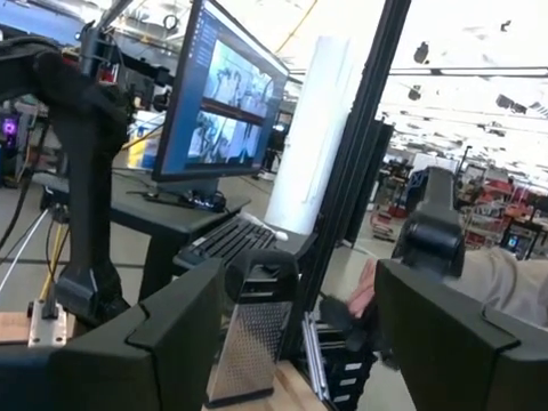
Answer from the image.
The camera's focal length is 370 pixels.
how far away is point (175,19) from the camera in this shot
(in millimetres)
4033mm
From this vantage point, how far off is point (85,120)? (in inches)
16in
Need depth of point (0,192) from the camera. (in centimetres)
341cm
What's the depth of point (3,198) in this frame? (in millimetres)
3314mm
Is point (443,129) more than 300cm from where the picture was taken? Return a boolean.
true
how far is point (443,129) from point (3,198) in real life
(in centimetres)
477cm
